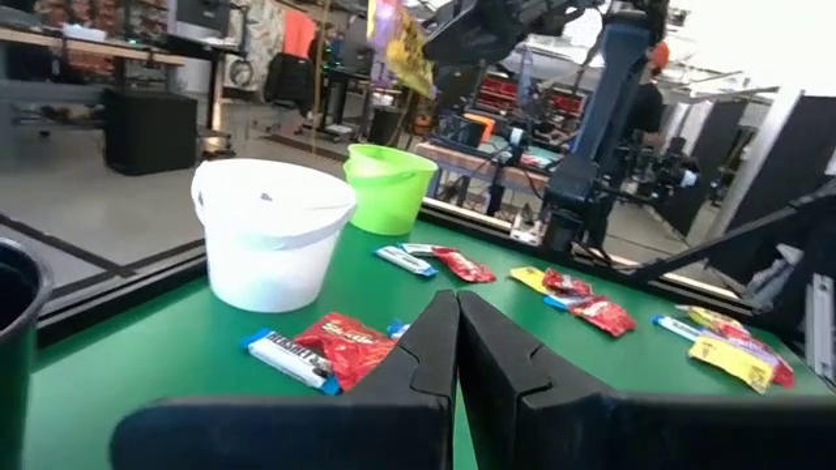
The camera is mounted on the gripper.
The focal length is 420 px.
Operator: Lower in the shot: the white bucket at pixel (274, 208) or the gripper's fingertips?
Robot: In the shot, the gripper's fingertips appear lower than the white bucket at pixel (274, 208).
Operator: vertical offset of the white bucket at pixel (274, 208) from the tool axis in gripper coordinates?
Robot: Move the gripper 4.1cm down.
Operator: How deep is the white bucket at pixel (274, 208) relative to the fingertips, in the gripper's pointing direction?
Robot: 24.3cm ahead.
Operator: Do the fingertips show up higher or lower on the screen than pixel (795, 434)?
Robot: The fingertips are higher in the image.
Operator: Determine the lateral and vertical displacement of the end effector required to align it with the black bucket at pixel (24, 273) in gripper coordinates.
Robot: You'd move 20.3cm left and 3.0cm down.
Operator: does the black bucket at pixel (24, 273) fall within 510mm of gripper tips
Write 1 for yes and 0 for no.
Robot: 1
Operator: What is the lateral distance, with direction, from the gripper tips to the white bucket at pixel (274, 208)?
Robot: 13.3cm left, roughly.
